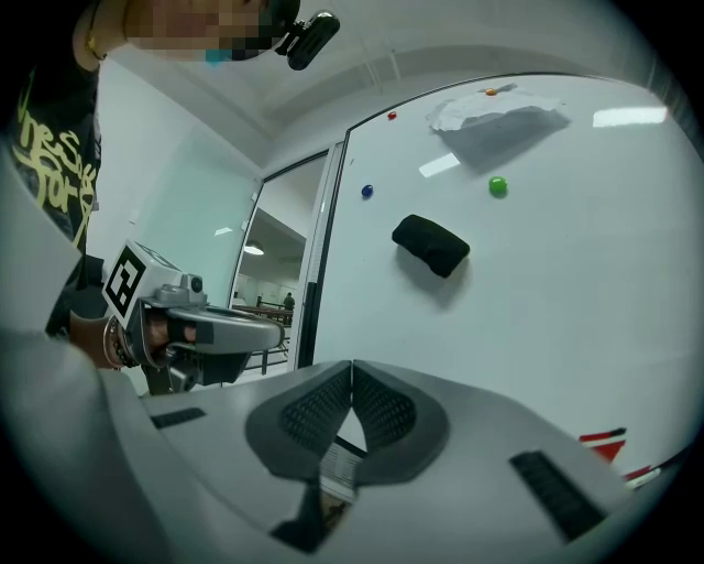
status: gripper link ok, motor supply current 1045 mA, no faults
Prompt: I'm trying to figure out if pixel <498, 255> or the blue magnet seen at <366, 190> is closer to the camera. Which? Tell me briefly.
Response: The closer one is pixel <498, 255>.

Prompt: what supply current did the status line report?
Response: 1045 mA

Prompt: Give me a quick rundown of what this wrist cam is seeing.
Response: A whiteboard fills the right side, with coloured magnets, a crumpled white sheet and a dark block-shaped object on it. On the left, a person in a dark printed T-shirt has a grey handheld device at their hand, near a doorway to another room. The gripper's dark jaws are at the bottom of the view.

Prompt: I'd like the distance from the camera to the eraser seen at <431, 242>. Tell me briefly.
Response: 8.8 inches or so.

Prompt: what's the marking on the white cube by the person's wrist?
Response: A black-and-white square fiducial-style marker

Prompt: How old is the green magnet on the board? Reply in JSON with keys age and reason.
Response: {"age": null, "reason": "can't tell an object's age from a photo"}

